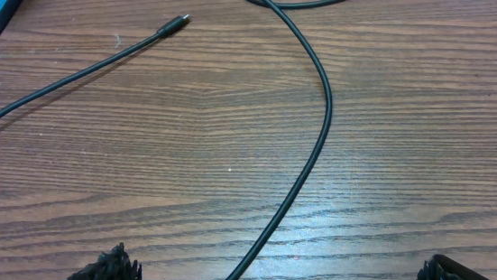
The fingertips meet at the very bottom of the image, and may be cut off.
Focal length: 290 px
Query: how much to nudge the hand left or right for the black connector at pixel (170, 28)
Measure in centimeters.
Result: Around 10.3 cm to the left.
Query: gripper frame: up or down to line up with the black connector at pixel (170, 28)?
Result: It's up in the gripper's frame.
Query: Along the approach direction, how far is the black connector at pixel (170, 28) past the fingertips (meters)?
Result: Something like 0.212 m.
